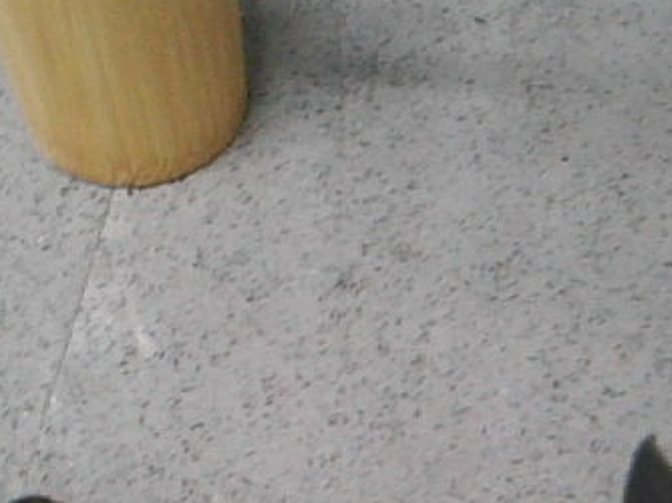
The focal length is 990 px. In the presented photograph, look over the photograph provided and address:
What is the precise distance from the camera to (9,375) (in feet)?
0.984

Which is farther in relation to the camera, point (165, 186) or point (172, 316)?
point (165, 186)

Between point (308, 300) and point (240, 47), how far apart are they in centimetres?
9.2

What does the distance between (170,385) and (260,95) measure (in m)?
0.122

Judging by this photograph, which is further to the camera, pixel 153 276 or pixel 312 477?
pixel 153 276

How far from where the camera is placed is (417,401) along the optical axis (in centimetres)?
29.4

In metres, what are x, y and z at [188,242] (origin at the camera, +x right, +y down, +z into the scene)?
(-0.049, -0.003, 0.329)

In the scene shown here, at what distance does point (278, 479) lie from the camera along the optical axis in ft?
0.918

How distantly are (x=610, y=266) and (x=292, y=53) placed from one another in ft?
0.476

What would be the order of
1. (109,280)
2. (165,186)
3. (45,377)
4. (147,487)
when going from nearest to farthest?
(147,487)
(45,377)
(109,280)
(165,186)

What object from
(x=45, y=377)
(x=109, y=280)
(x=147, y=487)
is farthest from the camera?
(x=109, y=280)

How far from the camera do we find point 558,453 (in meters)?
0.284

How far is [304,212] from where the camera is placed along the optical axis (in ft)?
1.103

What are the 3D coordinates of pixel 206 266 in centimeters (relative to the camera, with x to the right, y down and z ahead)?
(-4.2, 0.5, 32.3)

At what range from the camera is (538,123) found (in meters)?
0.359

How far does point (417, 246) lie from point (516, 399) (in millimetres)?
63

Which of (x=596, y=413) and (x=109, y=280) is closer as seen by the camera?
(x=596, y=413)

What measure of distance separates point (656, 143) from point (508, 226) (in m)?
0.066

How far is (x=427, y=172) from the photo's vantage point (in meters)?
0.346

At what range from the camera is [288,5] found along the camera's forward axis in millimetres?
397

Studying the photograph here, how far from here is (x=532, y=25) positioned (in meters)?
0.389

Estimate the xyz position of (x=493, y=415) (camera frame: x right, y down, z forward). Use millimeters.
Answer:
(47, 48, 291)

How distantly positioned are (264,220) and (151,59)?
6.6 centimetres
